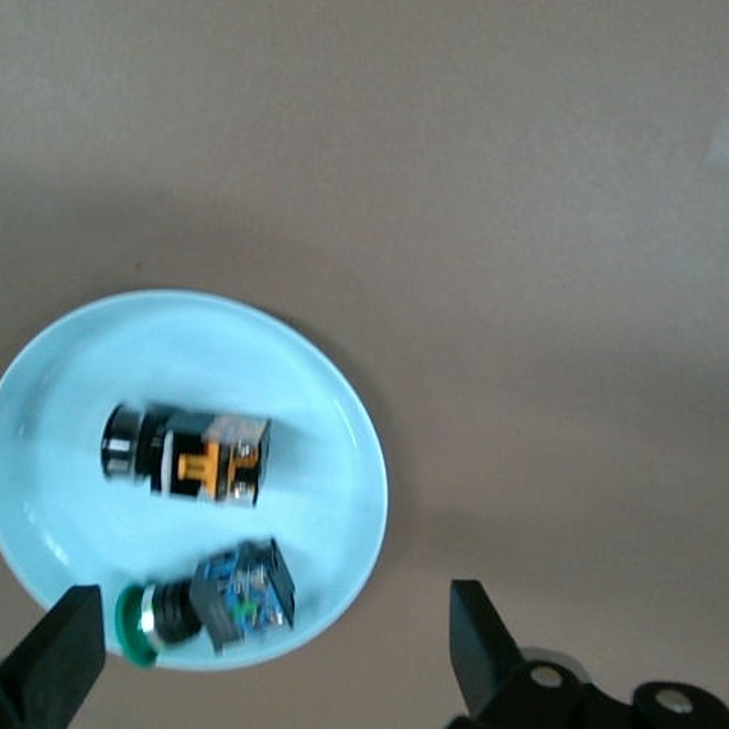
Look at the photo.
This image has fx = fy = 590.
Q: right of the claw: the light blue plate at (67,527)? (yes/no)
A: no
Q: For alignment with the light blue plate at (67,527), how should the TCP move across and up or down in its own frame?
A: It's 11.3 cm left and 2.6 cm down.
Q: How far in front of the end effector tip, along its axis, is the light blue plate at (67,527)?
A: Still 12.3 cm.
